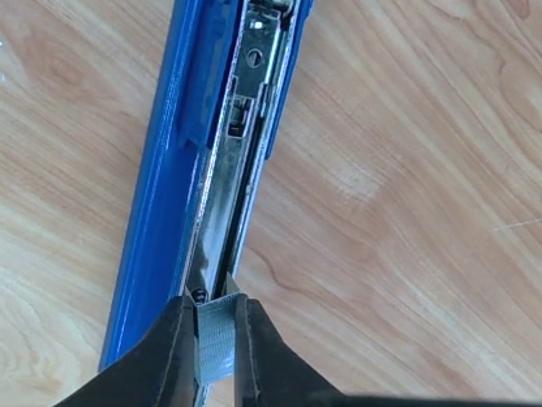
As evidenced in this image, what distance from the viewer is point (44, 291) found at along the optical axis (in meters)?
0.172

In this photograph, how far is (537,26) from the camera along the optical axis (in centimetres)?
21.6

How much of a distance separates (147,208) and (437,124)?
0.111 m

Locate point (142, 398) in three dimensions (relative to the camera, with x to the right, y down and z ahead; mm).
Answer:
(-19, 28, 78)

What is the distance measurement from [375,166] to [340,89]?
33 mm

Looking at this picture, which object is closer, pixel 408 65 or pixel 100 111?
pixel 100 111

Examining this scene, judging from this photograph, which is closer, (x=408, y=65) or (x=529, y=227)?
(x=408, y=65)

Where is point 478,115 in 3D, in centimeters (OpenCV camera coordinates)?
(7.7, -3.2, 22.0)

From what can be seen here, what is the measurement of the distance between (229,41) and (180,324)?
71 mm

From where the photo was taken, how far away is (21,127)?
15.4 centimetres

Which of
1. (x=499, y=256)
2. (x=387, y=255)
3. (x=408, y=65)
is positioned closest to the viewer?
(x=408, y=65)

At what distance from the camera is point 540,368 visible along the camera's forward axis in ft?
0.965

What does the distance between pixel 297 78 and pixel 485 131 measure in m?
0.083

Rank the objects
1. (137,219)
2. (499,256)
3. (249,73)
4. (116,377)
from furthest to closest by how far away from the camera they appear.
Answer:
(499,256)
(137,219)
(249,73)
(116,377)

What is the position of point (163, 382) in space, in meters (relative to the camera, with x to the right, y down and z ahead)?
(-0.017, 0.028, 0.085)

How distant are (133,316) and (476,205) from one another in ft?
0.472

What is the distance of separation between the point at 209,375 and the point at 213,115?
0.234 ft

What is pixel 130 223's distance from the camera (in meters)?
0.175

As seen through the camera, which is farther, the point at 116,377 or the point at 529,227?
the point at 529,227

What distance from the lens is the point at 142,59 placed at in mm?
162

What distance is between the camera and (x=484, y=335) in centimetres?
26.7

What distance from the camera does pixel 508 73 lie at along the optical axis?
0.219 metres

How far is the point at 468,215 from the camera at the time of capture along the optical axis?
236 millimetres
